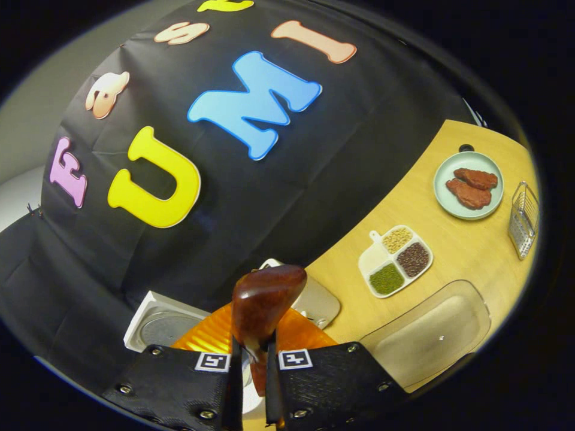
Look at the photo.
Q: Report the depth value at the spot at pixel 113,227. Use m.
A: 0.498 m
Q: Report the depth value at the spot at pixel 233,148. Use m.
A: 0.510 m
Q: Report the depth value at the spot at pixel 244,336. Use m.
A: 0.077 m
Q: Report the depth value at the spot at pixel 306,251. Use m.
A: 0.661 m
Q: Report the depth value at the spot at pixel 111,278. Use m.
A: 0.539 m
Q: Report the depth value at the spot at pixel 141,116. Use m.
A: 0.403 m
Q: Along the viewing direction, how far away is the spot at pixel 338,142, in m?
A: 0.543 m
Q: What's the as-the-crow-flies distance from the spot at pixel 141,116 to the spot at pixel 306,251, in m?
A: 0.768 m
